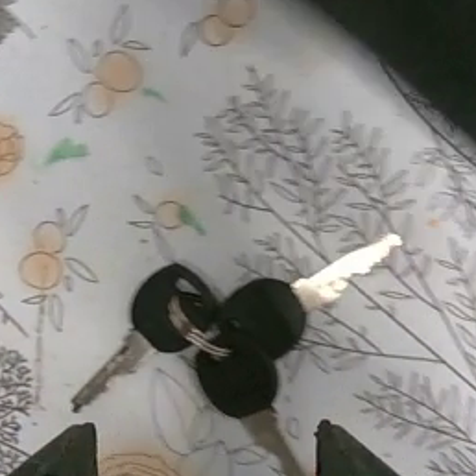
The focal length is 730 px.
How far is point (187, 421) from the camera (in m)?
0.209
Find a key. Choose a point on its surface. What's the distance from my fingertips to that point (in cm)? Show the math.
Where the fingertips would meet: pixel (204, 441), depth: about 14.9 cm
Key: pixel (176, 307), depth: about 20.2 cm
Ahead = object depth - fingertip depth = 20.2 - 14.9 = 5.3 cm
Right of the fingertips: about -0.8 cm
Down from the fingertips: about -3.0 cm
Straight-line distance = sqrt(ahead^2 + right^2 + down^2) = sqrt(5.3^2 + (-0.8)^2 + (-3.0)^2) = 6.1 cm
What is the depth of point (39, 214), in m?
0.212
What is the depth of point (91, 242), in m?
0.210
